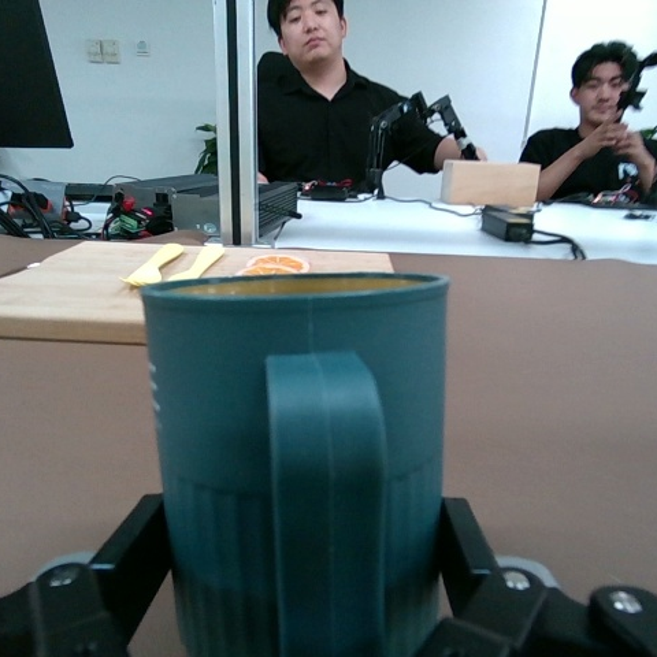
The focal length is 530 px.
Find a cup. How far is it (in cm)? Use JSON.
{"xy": [299, 383], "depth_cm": 9.6}
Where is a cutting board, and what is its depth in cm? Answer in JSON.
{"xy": [74, 297], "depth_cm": 38.9}
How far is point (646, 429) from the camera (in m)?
0.272
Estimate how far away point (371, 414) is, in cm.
9.4
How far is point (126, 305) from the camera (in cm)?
37.4
